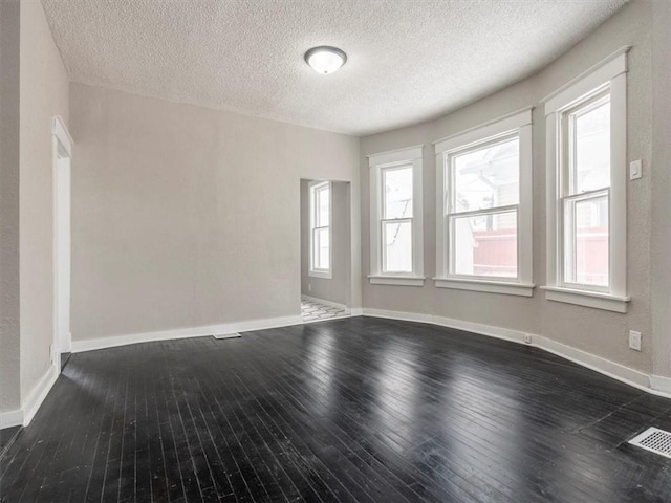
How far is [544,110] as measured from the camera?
3742mm

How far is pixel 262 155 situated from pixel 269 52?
182 centimetres

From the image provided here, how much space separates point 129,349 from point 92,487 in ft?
8.44

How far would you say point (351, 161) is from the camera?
19.1 feet

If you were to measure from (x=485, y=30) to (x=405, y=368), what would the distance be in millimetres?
3085

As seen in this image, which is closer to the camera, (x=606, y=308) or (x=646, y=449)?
(x=646, y=449)

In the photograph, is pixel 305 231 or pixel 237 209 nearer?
pixel 237 209

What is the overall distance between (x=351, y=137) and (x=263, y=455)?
4989 mm

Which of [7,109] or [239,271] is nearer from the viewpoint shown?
[7,109]

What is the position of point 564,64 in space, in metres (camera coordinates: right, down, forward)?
(2.25, -1.84, 3.44)

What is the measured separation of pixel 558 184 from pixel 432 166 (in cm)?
187

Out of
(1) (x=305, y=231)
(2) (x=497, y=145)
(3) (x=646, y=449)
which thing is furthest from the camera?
(1) (x=305, y=231)

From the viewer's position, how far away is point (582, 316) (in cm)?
329

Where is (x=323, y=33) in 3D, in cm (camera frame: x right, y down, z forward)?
(-11, -191, 305)

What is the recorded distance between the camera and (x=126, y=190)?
4129 mm

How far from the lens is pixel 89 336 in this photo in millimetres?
3920

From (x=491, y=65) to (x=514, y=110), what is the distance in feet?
2.33

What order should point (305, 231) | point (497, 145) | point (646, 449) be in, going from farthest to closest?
point (305, 231) > point (497, 145) > point (646, 449)

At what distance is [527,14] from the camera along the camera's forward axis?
9.27ft

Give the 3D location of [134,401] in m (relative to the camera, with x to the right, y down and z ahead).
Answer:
(-1.48, 1.11, 2.58)

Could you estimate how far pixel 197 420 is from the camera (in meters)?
2.28

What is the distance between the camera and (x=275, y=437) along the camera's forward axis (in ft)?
6.80

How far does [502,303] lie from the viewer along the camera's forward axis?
425cm
